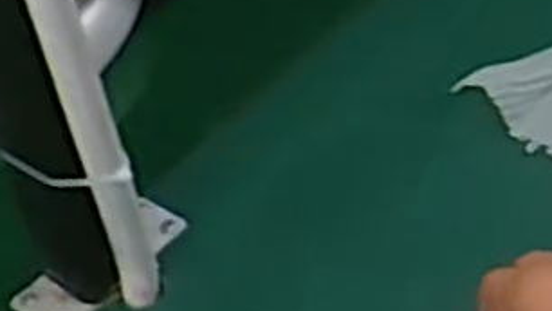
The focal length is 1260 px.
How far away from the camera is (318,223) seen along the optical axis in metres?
0.750

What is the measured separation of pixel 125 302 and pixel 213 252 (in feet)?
0.196

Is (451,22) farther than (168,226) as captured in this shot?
Yes

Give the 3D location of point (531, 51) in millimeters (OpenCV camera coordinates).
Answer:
(165, -67, 808)

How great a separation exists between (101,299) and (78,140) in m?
0.121

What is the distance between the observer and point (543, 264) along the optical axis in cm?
57.7

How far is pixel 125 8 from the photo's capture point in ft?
2.968

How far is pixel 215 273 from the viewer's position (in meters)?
0.740

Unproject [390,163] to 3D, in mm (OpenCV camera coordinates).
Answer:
(70, 5, 770)

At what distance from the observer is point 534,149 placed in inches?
29.80

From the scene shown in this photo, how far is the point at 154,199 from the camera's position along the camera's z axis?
79.2cm

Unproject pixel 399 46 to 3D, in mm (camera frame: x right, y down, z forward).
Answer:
(82, -73, 841)

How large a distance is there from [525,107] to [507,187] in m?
0.068

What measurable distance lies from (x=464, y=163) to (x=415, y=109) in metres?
0.058

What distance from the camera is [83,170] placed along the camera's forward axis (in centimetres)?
66.0

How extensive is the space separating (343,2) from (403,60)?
86 millimetres

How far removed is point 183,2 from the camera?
95.8cm

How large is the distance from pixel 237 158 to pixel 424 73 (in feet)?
0.438

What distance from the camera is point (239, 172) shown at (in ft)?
2.614
